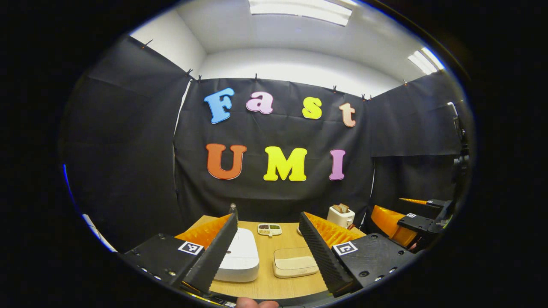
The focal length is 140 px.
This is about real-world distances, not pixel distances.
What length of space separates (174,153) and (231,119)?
22.64 inches

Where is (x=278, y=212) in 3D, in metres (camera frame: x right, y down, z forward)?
(0.045, 0.507, 0.999)

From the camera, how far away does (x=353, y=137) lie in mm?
1038

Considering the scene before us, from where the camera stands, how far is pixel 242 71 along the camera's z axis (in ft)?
3.646

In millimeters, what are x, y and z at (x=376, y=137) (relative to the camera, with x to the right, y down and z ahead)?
(974, -203, 1016)

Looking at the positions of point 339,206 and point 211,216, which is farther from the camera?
point 211,216

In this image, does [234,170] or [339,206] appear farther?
[234,170]

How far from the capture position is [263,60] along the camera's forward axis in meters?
1.150

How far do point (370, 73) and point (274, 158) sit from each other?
1.937m

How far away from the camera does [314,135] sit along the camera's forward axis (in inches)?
42.65

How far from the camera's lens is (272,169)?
103.4cm

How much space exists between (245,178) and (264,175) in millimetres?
148

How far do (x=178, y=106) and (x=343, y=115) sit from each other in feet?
4.759

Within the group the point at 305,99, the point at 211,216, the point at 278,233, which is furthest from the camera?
the point at 305,99

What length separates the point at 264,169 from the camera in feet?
3.374

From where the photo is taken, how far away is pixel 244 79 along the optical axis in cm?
105.3

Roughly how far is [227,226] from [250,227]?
796 mm

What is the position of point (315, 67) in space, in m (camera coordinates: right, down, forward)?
(0.488, -1.155, 1.201)

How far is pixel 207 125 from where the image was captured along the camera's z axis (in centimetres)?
100.5

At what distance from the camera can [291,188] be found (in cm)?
102.3

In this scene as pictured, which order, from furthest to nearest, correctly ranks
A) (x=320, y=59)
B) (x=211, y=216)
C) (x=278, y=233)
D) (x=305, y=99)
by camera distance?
(x=320, y=59) > (x=305, y=99) > (x=211, y=216) > (x=278, y=233)

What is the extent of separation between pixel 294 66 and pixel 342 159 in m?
1.202
